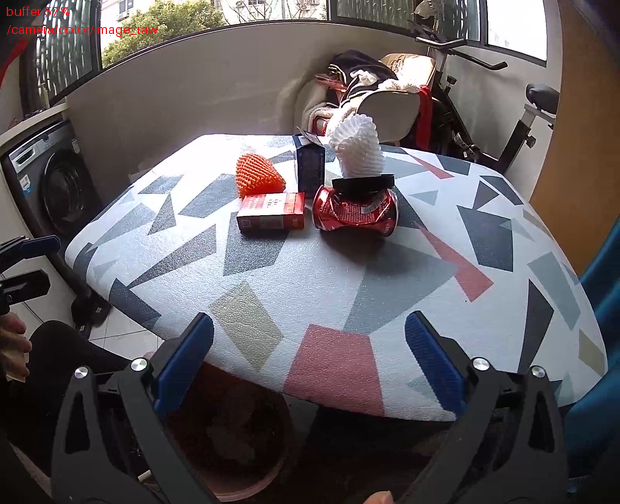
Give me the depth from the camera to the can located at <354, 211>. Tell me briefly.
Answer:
Somewhere near 0.282 m.
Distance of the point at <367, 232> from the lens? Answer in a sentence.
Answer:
The depth is 0.300 m.
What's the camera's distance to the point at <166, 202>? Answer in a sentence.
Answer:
The depth is 0.389 m.
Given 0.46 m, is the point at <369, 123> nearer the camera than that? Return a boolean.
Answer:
true
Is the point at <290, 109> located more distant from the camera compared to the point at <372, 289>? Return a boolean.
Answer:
true
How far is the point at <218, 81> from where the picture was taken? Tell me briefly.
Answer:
Roughly 0.955 m from the viewpoint.
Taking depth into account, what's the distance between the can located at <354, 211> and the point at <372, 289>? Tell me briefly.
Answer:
Approximately 0.098 m.
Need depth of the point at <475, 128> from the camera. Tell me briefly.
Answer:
1.035 m, roughly.
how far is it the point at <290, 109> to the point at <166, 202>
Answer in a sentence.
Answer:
That's roughly 1.084 m.
